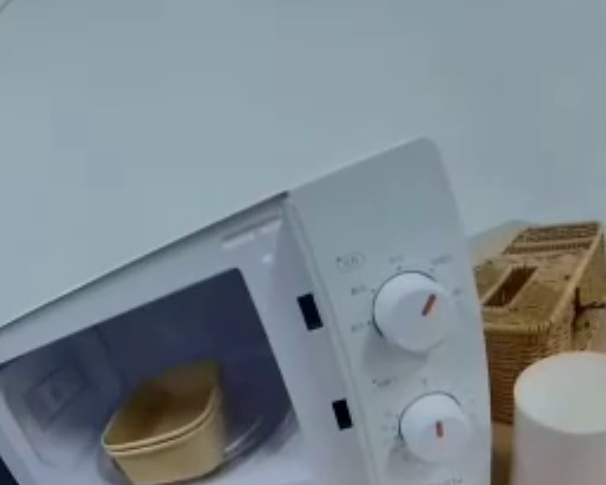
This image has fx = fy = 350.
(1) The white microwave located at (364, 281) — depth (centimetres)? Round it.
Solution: 22 centimetres
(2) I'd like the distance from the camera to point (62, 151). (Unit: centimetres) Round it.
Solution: 108 centimetres
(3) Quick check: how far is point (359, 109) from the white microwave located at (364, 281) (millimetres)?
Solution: 937 millimetres
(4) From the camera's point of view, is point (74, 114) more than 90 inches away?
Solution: no
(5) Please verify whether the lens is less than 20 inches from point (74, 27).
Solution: no
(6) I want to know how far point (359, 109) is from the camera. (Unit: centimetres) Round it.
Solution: 106 centimetres
